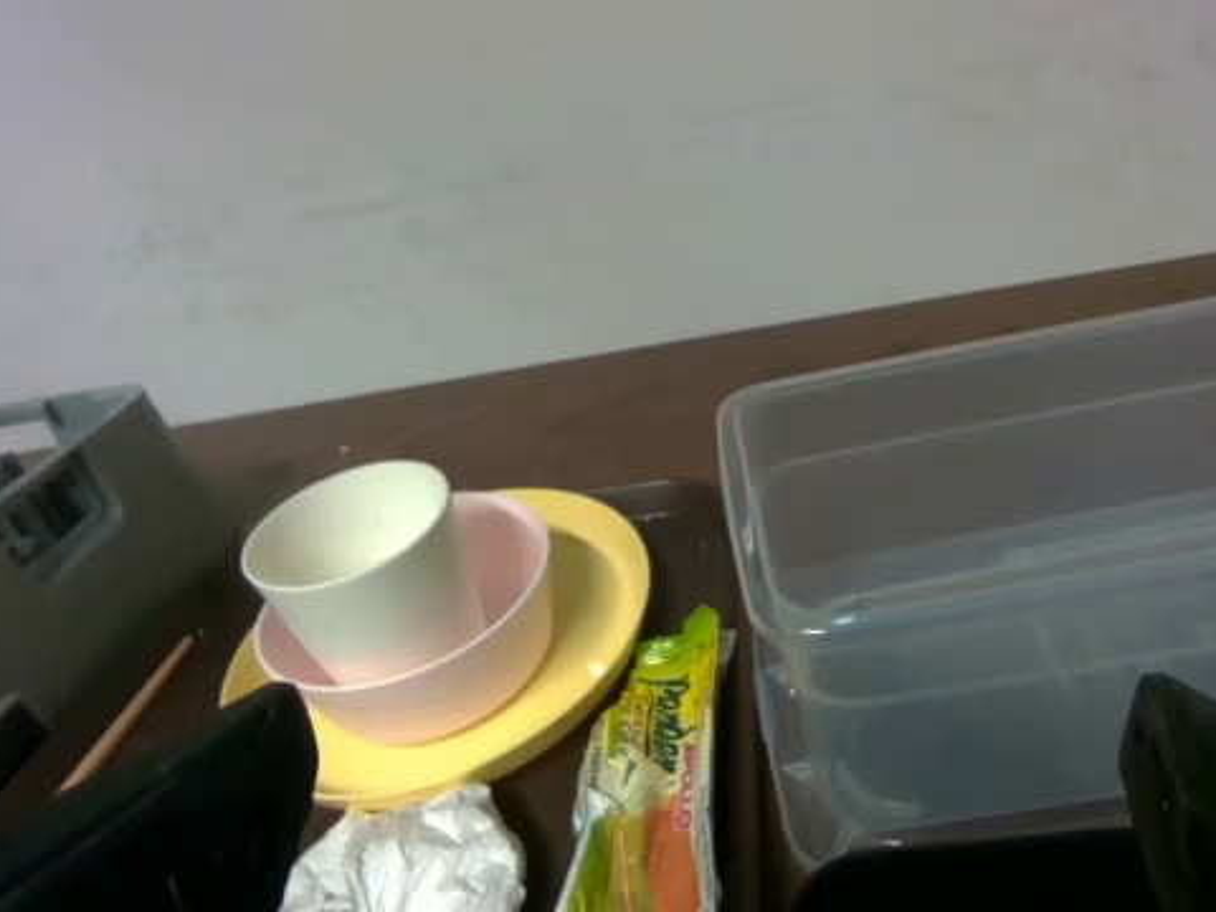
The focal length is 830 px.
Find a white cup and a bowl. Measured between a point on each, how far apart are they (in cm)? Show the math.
White cup: pixel (396, 586), depth ≈ 27.5 cm
Bowl: pixel (409, 708), depth ≈ 29.5 cm
Gap in the image plane ≈ 4.7 cm
Depth gap = 29.5 - 27.5 = 2.0 cm
Total distance = √(gap in the image plane² + depth gap²) = √(4.7² + 2.0²) = 5.1 cm
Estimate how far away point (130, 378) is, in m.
0.640
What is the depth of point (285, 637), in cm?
31.5
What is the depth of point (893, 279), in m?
0.593
